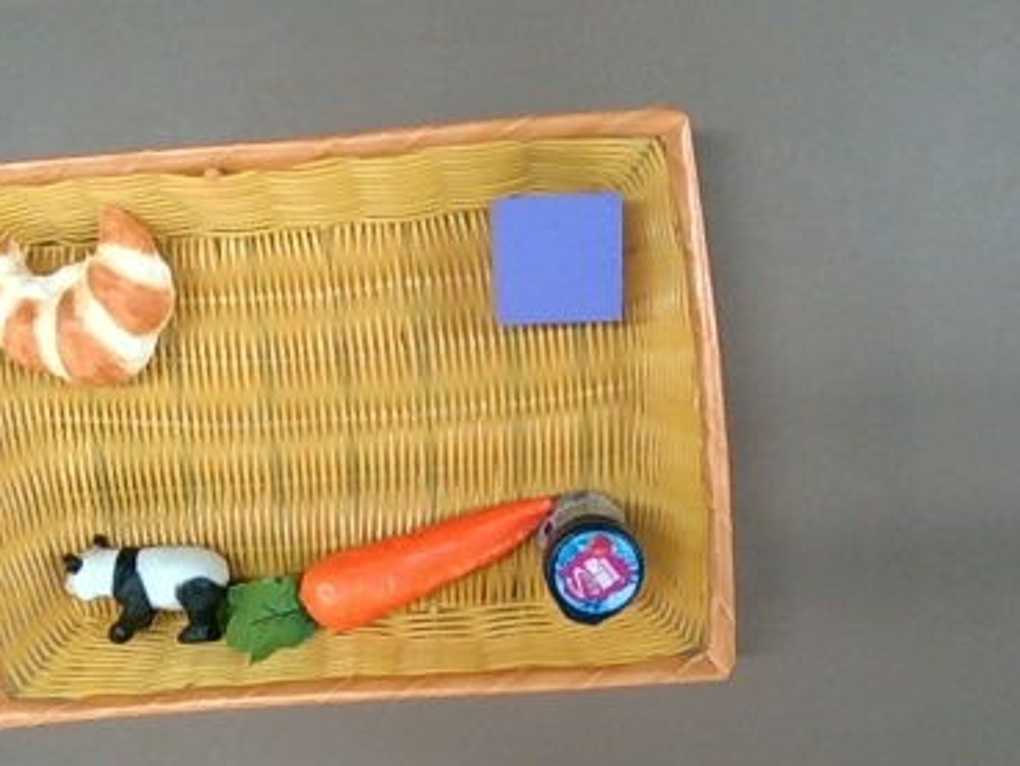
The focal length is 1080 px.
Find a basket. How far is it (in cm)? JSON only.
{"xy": [333, 399], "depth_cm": 58.5}
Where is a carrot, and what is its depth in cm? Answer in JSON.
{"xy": [352, 587], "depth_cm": 56.2}
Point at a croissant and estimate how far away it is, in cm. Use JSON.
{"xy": [89, 319], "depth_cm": 53.4}
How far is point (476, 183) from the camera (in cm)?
54.2
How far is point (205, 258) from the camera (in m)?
0.58
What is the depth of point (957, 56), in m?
0.56
